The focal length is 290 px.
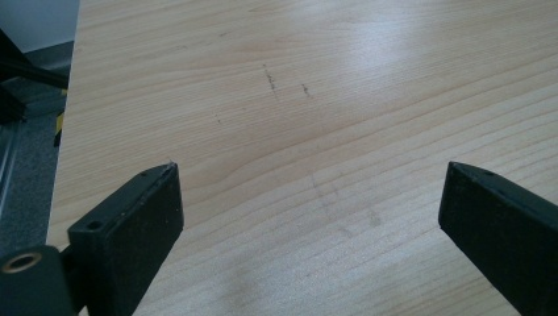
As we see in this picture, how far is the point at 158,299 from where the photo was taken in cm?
13.6

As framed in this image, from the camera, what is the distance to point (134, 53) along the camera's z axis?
245mm

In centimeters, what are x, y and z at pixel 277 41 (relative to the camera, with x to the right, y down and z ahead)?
(-0.2, -9.7, 23.8)

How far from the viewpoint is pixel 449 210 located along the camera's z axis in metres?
0.09

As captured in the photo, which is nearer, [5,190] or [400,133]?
[400,133]

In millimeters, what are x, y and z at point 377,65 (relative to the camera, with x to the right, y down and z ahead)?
(73, -69, 213)

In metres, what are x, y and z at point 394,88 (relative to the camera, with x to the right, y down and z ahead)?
(0.080, -0.048, 0.198)

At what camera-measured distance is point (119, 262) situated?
2.55 inches

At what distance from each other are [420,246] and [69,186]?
203mm

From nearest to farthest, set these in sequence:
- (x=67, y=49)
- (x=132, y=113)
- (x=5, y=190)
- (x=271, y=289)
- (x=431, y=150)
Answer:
(x=271, y=289)
(x=431, y=150)
(x=132, y=113)
(x=5, y=190)
(x=67, y=49)

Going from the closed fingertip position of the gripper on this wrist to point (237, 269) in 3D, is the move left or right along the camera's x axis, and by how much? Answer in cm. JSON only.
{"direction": "left", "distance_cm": 3.0}

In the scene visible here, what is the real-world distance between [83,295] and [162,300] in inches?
3.28

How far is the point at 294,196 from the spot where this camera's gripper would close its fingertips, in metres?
0.05

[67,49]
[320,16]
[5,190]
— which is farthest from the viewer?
[67,49]

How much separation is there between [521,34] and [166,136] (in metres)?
0.28

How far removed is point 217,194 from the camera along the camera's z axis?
0.17m

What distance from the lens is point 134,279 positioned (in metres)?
0.07

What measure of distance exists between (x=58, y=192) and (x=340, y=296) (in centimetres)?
17.3

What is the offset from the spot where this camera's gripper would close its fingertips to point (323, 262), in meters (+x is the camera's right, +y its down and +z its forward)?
(0.012, 0.043, 0.025)

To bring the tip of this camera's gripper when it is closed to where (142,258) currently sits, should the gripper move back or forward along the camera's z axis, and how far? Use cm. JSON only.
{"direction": "back", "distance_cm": 3.9}

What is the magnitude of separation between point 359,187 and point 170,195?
106 millimetres

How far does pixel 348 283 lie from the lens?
0.435 ft

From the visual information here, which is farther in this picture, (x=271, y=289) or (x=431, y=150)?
(x=431, y=150)

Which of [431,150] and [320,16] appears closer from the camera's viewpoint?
[431,150]

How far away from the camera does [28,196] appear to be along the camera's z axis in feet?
2.87

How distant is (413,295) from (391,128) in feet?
0.32

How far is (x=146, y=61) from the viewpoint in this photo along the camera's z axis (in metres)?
0.24
